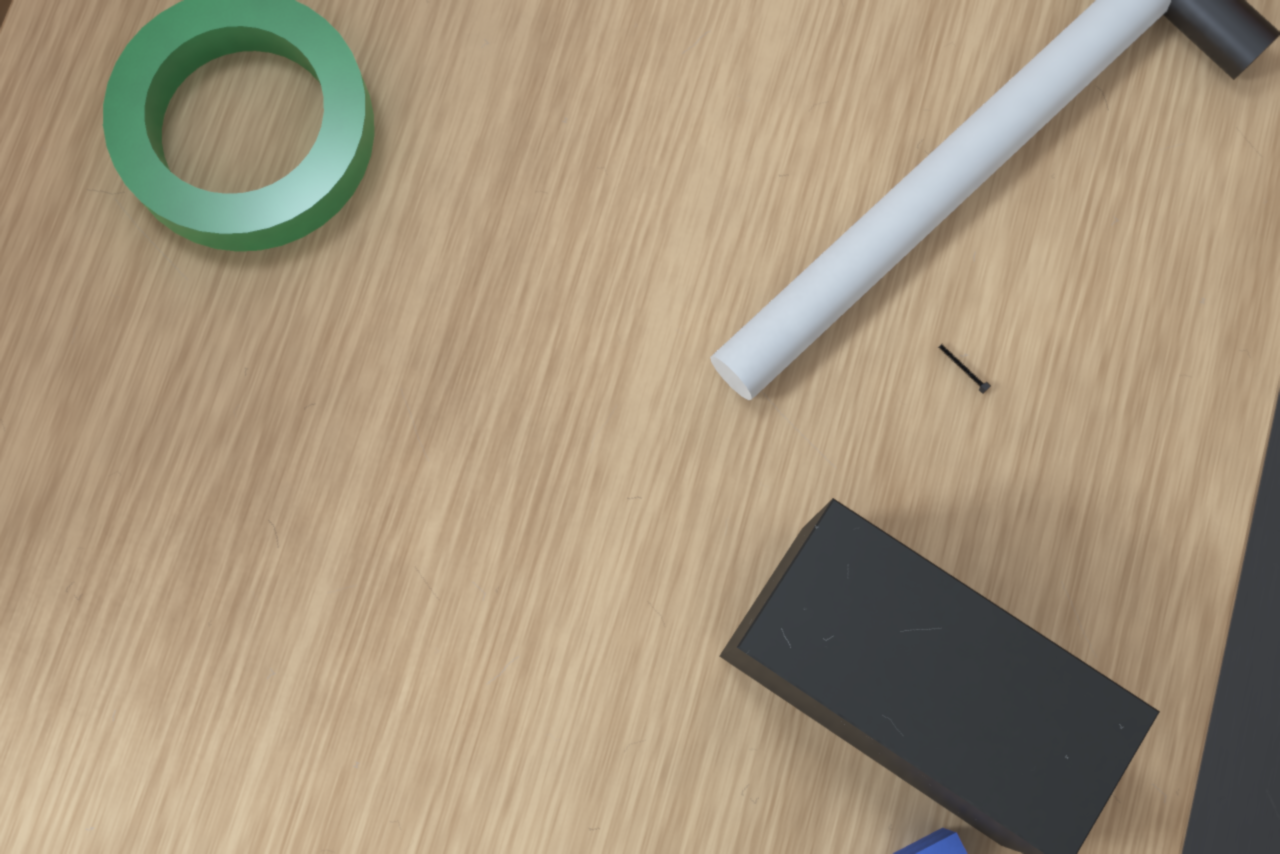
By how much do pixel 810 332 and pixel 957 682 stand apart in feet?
0.542

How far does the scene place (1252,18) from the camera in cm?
62.3

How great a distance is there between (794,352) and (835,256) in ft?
0.145

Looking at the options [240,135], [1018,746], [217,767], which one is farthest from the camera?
[240,135]

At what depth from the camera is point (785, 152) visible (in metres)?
0.636

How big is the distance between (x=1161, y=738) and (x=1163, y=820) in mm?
33

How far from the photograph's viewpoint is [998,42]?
648 millimetres

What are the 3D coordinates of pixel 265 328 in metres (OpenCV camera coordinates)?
(-0.161, -0.042, 0.616)

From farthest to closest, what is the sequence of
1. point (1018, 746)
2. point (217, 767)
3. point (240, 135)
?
point (240, 135), point (217, 767), point (1018, 746)

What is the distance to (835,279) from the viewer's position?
0.598 metres

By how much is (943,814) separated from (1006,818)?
0.090 m

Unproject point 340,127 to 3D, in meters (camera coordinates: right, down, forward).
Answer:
(-0.127, -0.127, 0.609)

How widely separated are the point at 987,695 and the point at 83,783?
35.8cm

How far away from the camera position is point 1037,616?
598 mm

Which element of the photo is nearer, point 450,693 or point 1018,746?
point 1018,746

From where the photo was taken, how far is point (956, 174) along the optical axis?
0.608m

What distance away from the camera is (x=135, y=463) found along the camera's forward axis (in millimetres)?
604

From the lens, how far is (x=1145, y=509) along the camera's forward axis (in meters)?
0.607

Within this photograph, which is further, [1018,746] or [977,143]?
[977,143]

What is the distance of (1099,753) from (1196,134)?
0.295 metres

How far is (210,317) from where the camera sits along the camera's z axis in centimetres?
61.7

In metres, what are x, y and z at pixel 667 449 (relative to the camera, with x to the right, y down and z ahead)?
(0.012, 0.010, 0.609)
